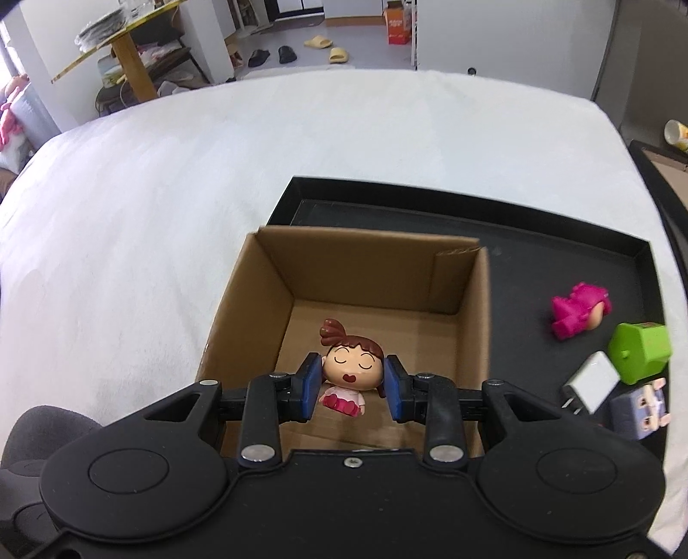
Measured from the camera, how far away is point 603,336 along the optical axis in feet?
0.72

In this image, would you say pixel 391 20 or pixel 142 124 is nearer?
pixel 142 124

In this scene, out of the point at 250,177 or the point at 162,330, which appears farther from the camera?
the point at 250,177

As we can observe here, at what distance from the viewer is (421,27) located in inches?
40.64

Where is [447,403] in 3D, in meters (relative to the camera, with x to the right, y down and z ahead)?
(0.025, 0.030, 0.078)

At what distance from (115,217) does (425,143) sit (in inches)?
17.92

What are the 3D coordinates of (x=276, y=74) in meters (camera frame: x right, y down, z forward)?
(-0.402, -1.121, 1.398)

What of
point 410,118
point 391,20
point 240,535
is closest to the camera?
point 240,535

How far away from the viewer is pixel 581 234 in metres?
0.25

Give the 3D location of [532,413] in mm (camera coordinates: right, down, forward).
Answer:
(49, 34, 73)

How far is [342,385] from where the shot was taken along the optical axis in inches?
4.90

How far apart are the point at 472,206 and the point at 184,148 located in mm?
447

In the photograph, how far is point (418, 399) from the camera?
0.09 metres

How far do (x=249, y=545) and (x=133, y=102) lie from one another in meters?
1.53

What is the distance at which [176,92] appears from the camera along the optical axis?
33.82 inches

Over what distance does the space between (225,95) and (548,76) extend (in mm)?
1351

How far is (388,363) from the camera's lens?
0.12 metres

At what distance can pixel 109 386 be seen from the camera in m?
0.25

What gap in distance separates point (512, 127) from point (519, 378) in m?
0.35

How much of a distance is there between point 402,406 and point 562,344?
20.6cm

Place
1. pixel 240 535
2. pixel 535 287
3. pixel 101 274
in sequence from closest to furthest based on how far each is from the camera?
pixel 240 535
pixel 535 287
pixel 101 274

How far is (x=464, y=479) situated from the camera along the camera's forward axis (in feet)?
0.16

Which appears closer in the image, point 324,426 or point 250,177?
point 324,426
